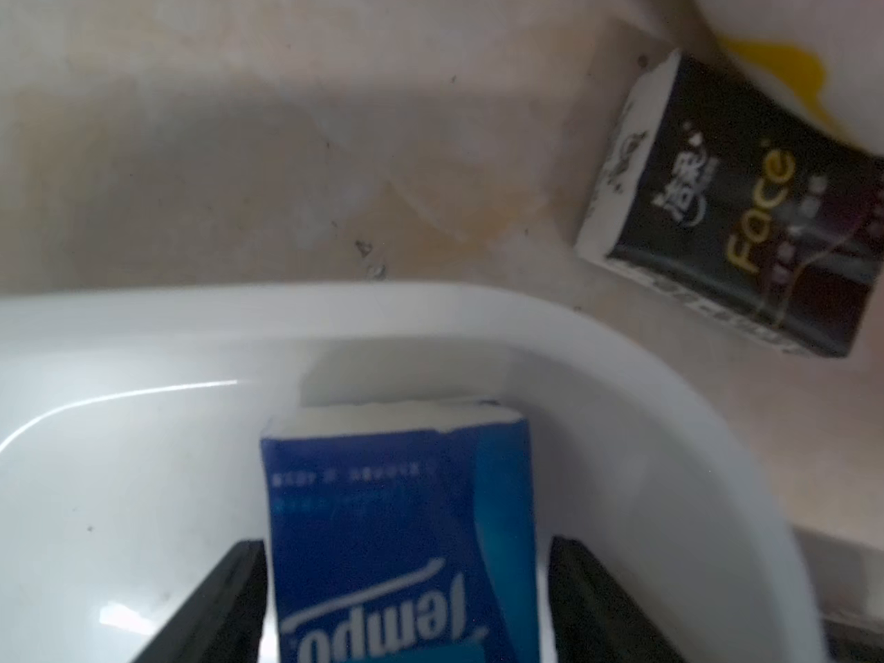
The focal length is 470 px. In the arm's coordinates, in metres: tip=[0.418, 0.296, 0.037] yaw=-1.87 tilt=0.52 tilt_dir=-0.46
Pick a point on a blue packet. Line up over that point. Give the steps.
Blue packet: pixel (412, 593)
Spot straight below the gripper: (390, 570)
Error right in the picture ≈ 0.002 m
Error up in the picture ≈ 0.005 m (measured in the arm's xy plane; from this camera angle, the point appears below the landing spot)
Picture right, in the arm's axes = (cos(yaw), sin(yaw)) = (cos(-1.87), sin(-1.87)) = (-0.295, -0.956)
Picture up, in the arm's axes = (-sin(yaw), cos(yaw)) = (0.956, -0.295)
Move = error right × picture right + error up × picture up = 0.002 × (-0.295, -0.956) + 0.005 × (0.956, -0.295) = (0.004, -0.003) m
Goal = tip + move = (0.418, 0.296) + (0.004, -0.003) = (0.422, 0.293) m
Length of the move = √(0.004² + (-0.003)²) = 0.005 m
Lined up before the move (within 0.02 m)? 0.005 < 0.02, so yes
